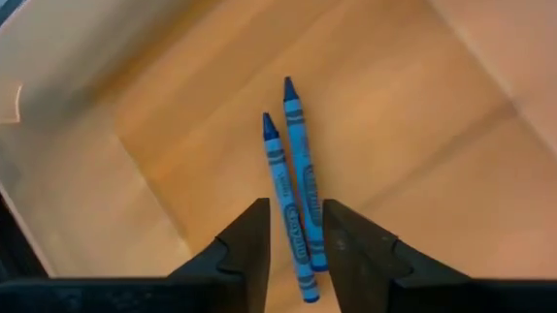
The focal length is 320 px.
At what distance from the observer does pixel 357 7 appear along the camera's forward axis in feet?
0.474

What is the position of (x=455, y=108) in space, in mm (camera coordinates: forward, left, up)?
(138, -76, 21)

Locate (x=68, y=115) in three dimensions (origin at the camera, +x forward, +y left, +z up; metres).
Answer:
(0.161, 0.111, 0.022)

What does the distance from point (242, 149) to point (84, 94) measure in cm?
8.7

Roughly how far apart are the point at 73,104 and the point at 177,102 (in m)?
0.053

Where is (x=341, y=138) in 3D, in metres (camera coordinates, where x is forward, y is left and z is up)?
(0.148, -0.029, 0.009)

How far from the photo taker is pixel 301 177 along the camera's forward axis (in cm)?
14.5

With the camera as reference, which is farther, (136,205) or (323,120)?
(136,205)

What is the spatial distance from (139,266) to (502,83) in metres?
0.199

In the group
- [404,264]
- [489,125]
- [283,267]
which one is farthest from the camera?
[283,267]

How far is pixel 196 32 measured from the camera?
0.161m

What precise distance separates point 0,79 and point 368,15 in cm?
15.7

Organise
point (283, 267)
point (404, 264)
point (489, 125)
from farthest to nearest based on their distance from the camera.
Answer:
point (283, 267) > point (489, 125) > point (404, 264)

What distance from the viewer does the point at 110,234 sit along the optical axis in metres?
0.175

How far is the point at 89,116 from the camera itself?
0.560 ft

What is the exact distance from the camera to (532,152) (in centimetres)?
13.2

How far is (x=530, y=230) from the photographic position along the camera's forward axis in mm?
133

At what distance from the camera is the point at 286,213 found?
147mm

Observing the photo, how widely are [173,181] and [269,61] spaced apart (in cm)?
8.1

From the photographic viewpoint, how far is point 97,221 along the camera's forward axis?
17.4 cm

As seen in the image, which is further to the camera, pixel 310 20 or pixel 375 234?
pixel 310 20

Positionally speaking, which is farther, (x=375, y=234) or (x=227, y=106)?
(x=227, y=106)
